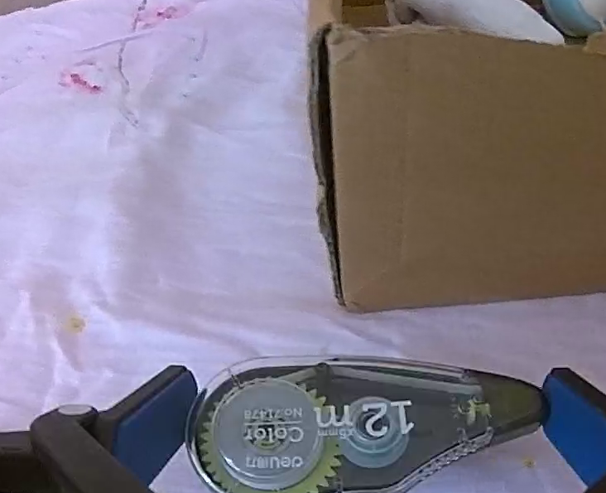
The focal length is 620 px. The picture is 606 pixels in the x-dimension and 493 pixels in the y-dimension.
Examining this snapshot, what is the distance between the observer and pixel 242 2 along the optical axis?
34.4 centimetres

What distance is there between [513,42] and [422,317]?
104mm

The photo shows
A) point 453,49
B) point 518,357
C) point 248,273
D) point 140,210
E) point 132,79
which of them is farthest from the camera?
point 132,79

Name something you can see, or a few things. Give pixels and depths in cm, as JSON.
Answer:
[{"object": "cardboard box", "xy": [584, 170], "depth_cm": 14.8}]

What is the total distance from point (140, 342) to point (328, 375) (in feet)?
0.274

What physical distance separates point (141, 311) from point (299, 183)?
0.265 ft

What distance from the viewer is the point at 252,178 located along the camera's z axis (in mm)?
250

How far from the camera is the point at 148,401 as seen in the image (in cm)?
12.5

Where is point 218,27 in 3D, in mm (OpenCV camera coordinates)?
(-49, -121, 329)

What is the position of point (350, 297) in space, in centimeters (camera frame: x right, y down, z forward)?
(1.5, 1.6, 19.8)

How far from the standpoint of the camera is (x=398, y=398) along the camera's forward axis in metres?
0.141

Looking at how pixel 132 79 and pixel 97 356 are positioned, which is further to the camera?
pixel 132 79

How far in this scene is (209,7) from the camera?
13.56 inches

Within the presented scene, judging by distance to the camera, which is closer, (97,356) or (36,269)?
(97,356)

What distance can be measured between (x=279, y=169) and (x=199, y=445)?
0.138 meters

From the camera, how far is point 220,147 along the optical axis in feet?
0.863

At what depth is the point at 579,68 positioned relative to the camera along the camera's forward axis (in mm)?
123

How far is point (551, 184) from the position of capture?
0.153 metres
